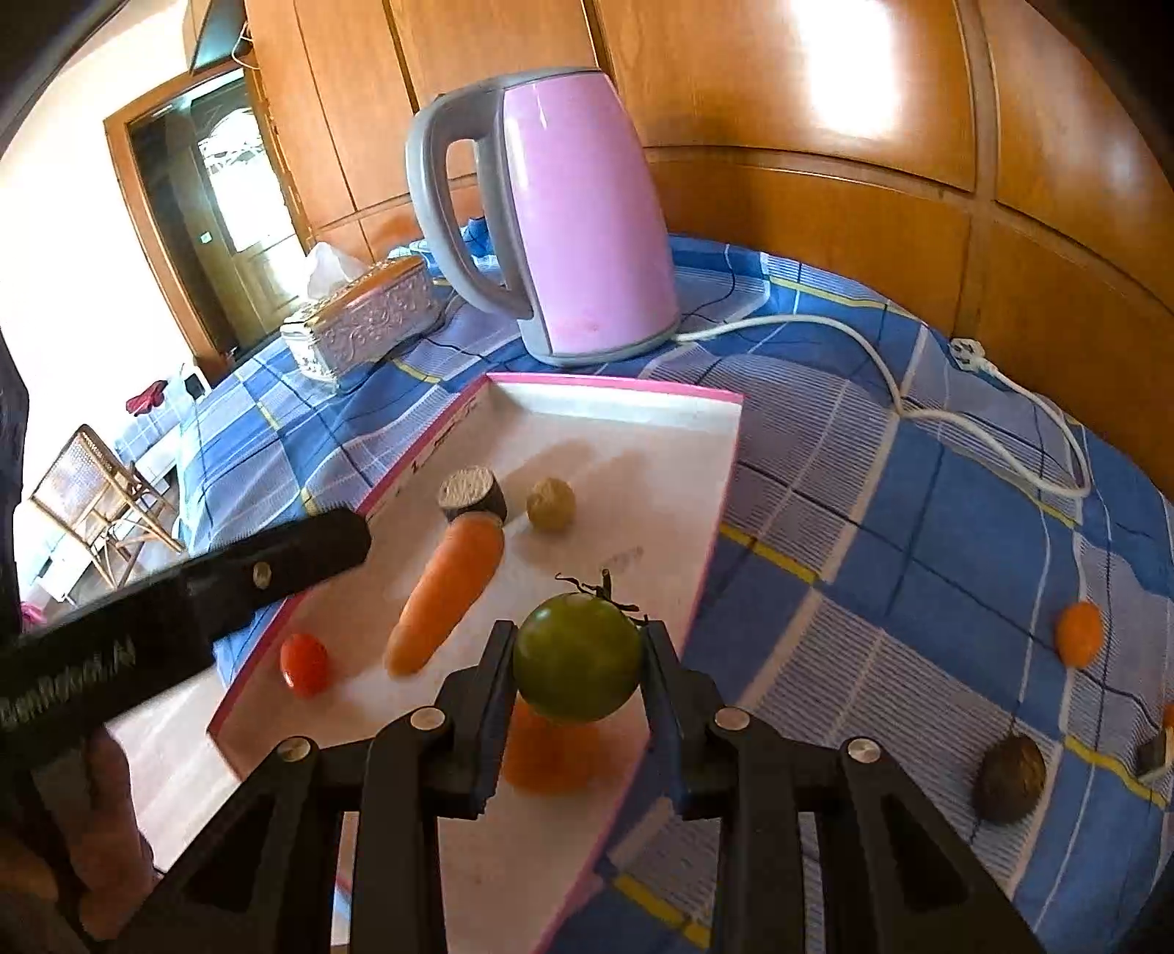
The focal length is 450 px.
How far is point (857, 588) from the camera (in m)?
0.184
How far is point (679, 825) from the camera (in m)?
0.132
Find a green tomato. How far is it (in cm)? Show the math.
Position in the image: (577, 650)
Opposite edges: (513, 657), (641, 657)
Size in pixels = 641 - 513 = 128 px
True size ≈ 3.0 cm
Distance = focal length · true size / size in pixels = 450 · 3.0 / 128 = 10.5 cm
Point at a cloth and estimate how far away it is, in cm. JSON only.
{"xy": [886, 588], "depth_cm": 18.0}
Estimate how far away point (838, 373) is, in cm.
27.3
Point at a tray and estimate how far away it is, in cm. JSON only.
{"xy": [646, 452], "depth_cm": 26.2}
